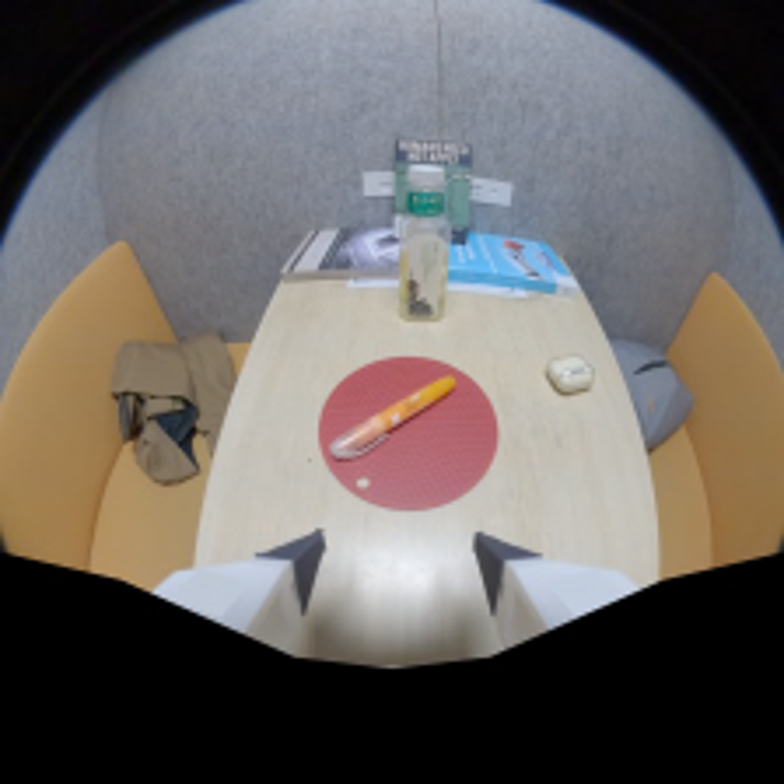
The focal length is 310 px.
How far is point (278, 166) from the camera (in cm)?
44.7
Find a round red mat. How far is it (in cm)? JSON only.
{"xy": [439, 463], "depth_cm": 26.5}
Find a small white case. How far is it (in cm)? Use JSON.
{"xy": [568, 372], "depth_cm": 30.6}
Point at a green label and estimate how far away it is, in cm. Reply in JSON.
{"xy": [425, 204], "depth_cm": 27.9}
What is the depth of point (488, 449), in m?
0.27
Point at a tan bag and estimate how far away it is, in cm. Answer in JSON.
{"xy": [166, 400], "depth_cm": 56.1}
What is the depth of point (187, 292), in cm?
68.6
